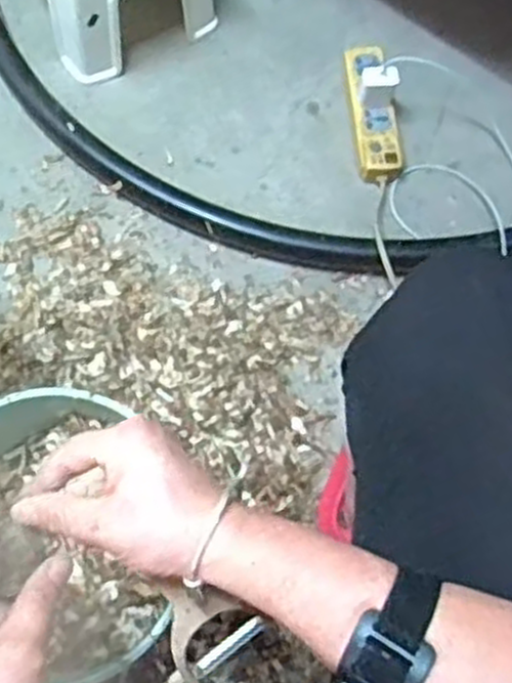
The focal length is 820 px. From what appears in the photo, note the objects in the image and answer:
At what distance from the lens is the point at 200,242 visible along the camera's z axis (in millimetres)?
1015

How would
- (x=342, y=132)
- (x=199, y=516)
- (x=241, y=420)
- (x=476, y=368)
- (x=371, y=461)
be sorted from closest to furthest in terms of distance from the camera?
(x=199, y=516), (x=476, y=368), (x=371, y=461), (x=241, y=420), (x=342, y=132)

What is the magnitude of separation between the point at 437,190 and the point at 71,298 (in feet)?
1.614

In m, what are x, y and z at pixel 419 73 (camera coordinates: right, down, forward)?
(0.216, -0.357, 1.082)

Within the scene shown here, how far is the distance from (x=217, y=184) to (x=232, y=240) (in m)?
0.096

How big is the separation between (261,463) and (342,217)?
328 mm

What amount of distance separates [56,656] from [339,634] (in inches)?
14.78

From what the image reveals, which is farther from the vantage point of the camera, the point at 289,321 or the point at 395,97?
the point at 395,97

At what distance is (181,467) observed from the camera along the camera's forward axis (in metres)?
0.420

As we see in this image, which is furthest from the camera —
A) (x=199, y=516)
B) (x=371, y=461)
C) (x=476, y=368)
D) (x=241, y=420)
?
(x=241, y=420)

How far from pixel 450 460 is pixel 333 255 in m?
0.570

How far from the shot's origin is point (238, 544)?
40.1cm

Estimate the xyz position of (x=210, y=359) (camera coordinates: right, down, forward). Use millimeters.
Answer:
(-54, 21, 963)

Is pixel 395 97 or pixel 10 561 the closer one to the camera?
pixel 10 561

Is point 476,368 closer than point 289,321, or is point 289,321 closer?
point 476,368

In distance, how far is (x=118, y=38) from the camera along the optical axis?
1.031m

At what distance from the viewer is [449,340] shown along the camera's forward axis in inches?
18.70

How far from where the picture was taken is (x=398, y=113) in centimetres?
109.9

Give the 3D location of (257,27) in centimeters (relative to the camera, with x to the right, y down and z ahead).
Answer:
(0.2, -44.7, 114.3)

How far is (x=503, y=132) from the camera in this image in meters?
1.093

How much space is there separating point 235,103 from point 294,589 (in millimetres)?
826

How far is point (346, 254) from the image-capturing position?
39.52 inches

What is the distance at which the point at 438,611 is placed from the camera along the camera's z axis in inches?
15.33
